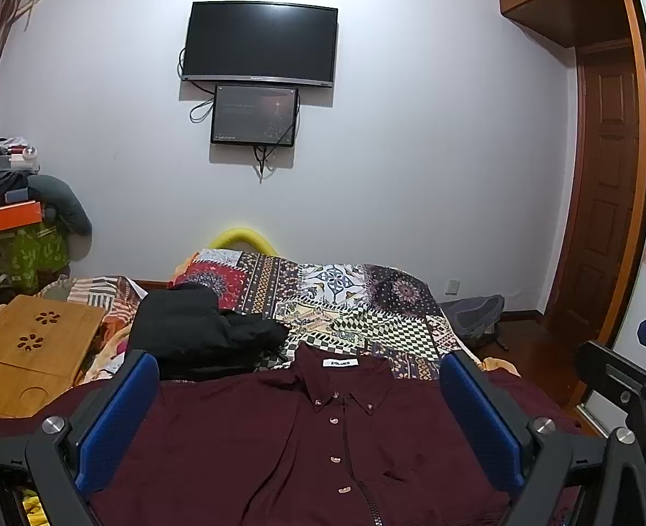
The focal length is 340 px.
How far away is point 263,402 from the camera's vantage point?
0.476 m

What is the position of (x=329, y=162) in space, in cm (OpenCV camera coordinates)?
(3.5, -50.6, 165.8)

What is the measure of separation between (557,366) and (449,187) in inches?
49.71

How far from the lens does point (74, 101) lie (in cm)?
129.7

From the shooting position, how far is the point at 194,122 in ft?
4.857

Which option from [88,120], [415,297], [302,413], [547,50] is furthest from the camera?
[547,50]

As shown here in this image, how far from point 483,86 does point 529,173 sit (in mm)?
647

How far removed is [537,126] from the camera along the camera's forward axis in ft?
5.828

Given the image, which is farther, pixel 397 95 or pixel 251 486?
pixel 397 95

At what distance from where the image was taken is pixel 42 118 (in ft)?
4.177

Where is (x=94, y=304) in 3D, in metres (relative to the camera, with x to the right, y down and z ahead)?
(-0.788, 0.148, 0.965)

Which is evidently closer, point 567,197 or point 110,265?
point 110,265

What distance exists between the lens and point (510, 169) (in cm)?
183.5

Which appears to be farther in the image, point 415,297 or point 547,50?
point 547,50

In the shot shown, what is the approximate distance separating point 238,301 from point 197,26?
138.4 centimetres

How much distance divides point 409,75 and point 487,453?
1.878 metres

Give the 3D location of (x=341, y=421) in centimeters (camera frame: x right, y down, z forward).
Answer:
(3.1, 24.0, 47.1)

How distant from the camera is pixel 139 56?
4.274ft

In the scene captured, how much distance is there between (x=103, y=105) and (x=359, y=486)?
6.242 ft

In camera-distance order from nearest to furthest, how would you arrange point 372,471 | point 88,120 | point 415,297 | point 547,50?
point 372,471, point 415,297, point 88,120, point 547,50

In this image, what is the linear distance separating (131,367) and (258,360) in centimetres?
49.8

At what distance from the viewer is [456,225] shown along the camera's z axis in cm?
188.6

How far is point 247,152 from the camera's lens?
1.575 meters
